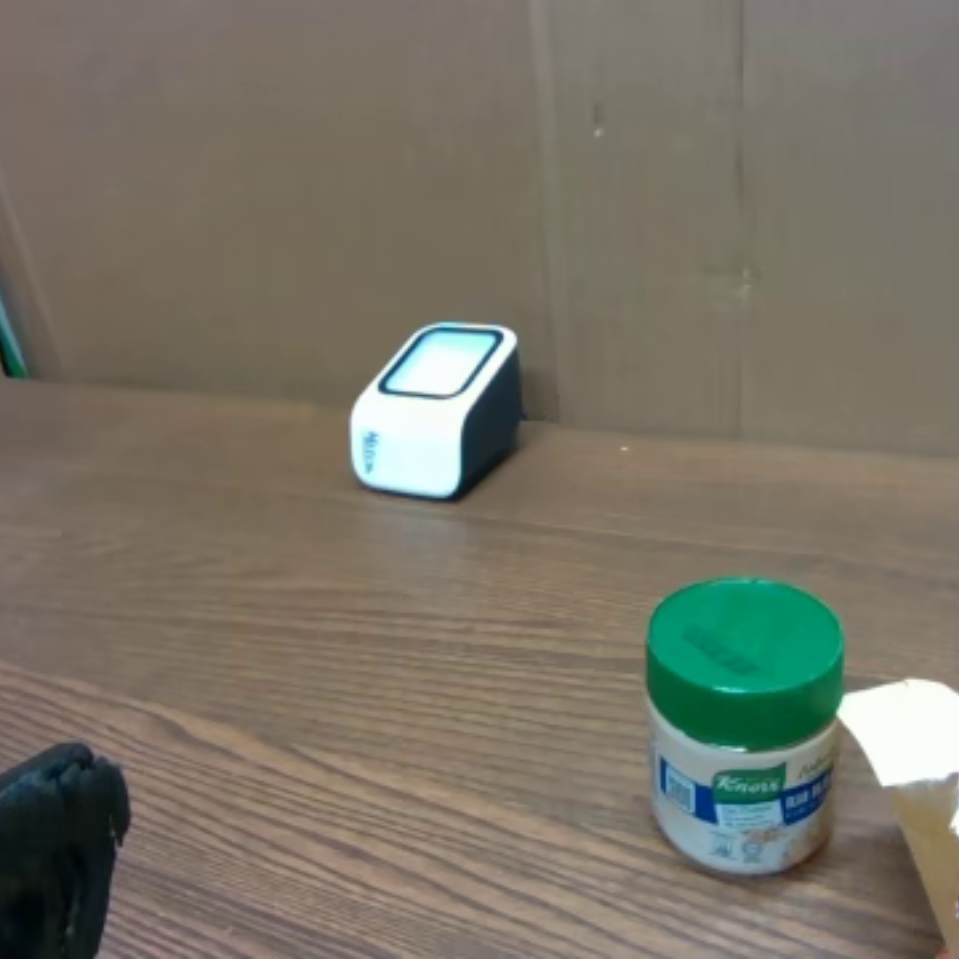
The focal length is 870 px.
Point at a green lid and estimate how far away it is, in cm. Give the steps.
Location: (747, 640)
Endpoints: (648, 664), (840, 664)
Size in pixels = 840 − 648 = 192 px
Actual size ≈ 6.0 cm
Depth = focal length × actual size ÷ size in pixels = 870 × 6.0 ÷ 192 = 27.2 cm
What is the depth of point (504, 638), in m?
0.44
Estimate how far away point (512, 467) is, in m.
0.63
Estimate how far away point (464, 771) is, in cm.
35.4
